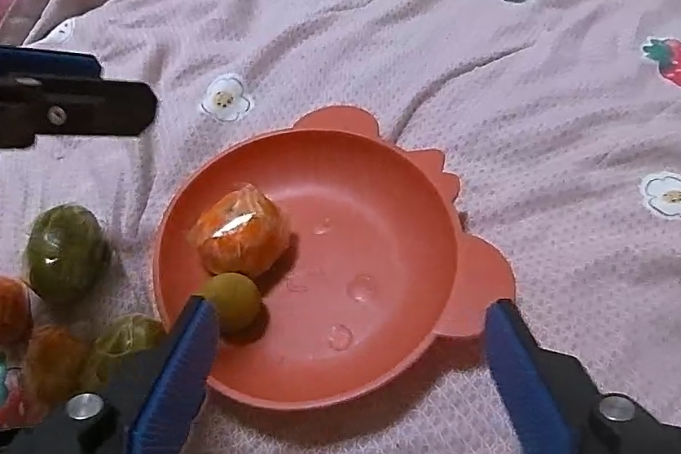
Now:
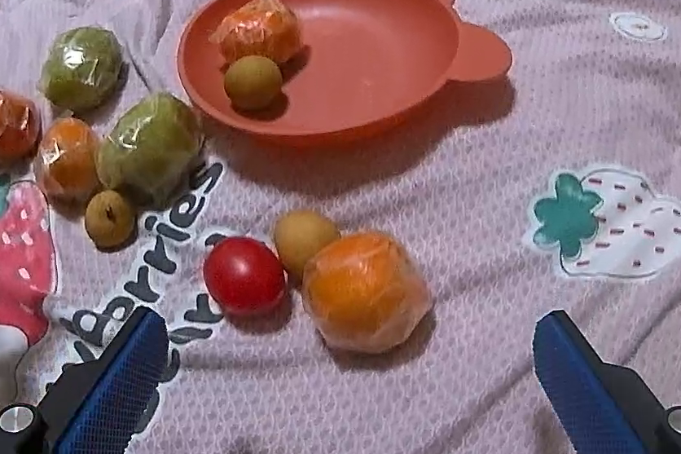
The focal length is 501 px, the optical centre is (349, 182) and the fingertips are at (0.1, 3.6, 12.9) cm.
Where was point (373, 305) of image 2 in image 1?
out of view
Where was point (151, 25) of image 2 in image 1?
[132, 195]
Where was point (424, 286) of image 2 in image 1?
out of view
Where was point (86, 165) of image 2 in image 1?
[70, 386]
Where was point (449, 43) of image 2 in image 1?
[447, 264]
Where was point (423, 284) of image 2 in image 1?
out of view
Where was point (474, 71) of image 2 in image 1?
[468, 323]
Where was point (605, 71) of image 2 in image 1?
[626, 276]
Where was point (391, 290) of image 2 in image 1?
out of view
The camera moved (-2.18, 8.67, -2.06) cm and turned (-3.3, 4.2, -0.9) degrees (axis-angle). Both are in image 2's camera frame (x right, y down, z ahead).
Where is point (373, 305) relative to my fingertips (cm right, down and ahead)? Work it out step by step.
In image 1: out of view, so can't triangulate
Depth by eye: about 14.6 cm
Right of the camera = (x - centre x) * depth / focal length = (373 - 349) * 14.6 / 501 = 0.7 cm
Down from the camera = (y - centre y) * depth / focal length = (305 - 182) * 14.6 / 501 = 3.6 cm
Offset = (right, down, depth) - fingertips = (0.7, 3.6, 14.6) - (0.1, 3.6, 12.9) = (0.6, 0.0, 1.7) cm
Between the fingers? no
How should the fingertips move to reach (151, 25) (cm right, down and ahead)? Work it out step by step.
In image 1: (132, 195)
Lens distortion: too large to triangulate
Depth by eye: about 27.5 cm
Right of the camera: about -11.9 cm
Down from the camera: about -9.5 cm
Offset = (right, down, depth) - fingertips = (-11.9, -9.5, 27.5) - (0.1, 3.6, 12.9) = (-12.0, -13.1, 14.6) cm
Between the fingers? no
